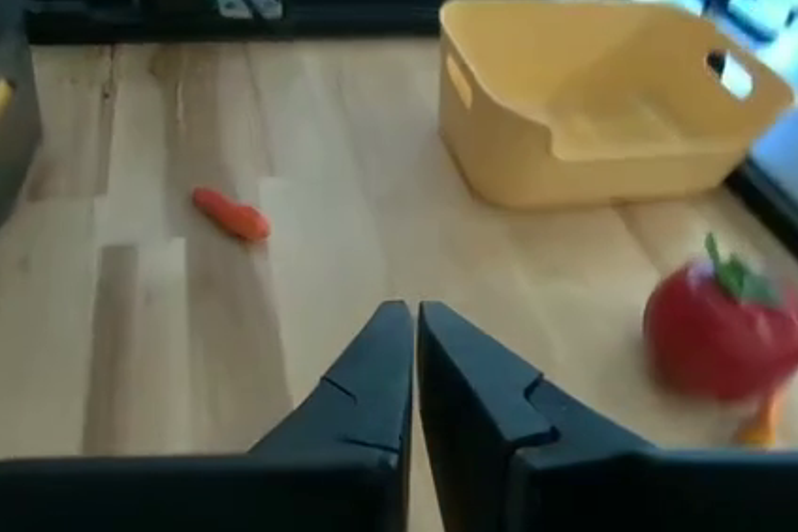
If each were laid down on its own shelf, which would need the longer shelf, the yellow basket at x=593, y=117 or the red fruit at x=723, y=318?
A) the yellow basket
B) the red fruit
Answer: A) the yellow basket
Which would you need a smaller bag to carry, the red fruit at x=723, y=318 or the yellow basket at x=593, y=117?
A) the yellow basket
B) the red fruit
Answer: B) the red fruit
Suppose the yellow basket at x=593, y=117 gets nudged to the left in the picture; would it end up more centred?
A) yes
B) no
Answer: A) yes
